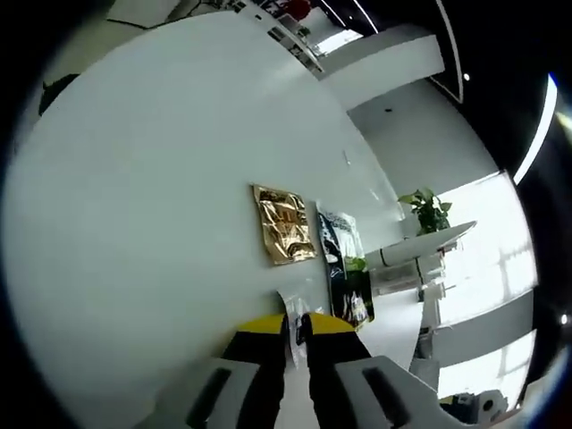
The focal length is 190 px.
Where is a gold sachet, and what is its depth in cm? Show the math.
Location: (284, 236)
Edge pixels: (274, 189), (294, 262)
Size in the image = sqrt((294 - 274)^2 + (262 - 189)^2) = 76 px
Actual size ≈ 6.0 cm
Depth = focal length * actual size / size in the image = 190 * 6.0 / 76 = 15.0 cm
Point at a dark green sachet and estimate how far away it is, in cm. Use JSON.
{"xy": [345, 270], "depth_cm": 19.9}
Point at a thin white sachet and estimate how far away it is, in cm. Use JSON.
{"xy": [291, 315], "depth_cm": 11.6}
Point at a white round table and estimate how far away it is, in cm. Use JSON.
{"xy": [134, 223], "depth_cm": 6.3}
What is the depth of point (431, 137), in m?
2.018
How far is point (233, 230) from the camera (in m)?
0.107
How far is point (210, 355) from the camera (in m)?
0.070
